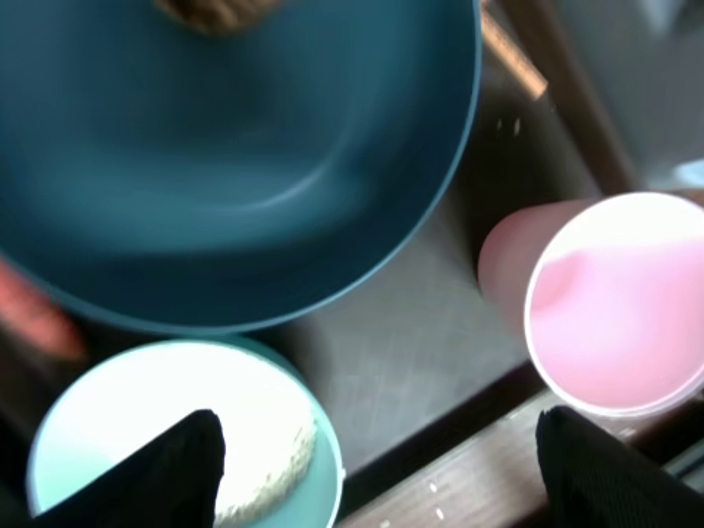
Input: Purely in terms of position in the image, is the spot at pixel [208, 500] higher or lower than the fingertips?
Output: lower
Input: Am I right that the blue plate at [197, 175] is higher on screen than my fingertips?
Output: yes
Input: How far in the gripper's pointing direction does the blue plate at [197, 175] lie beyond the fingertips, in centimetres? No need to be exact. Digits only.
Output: 14
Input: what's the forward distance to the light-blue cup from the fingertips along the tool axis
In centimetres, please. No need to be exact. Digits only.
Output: 6
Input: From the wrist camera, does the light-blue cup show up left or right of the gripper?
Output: left
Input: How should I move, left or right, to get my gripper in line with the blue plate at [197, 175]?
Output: left
